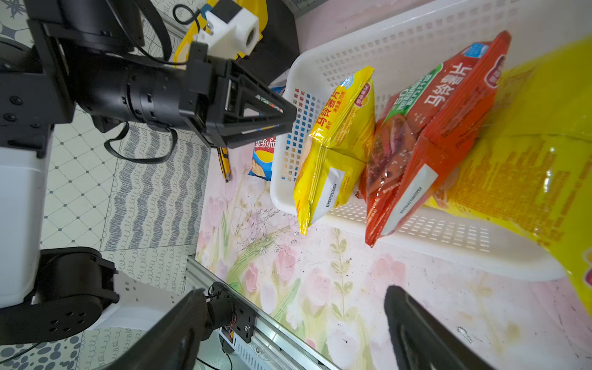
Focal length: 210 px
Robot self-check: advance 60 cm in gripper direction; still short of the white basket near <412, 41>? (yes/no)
No
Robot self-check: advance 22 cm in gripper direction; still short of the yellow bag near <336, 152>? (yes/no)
No
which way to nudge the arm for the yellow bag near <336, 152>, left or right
Right
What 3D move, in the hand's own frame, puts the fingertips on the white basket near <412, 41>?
Right 15.8 cm, up 12.0 cm, forward 26.6 cm
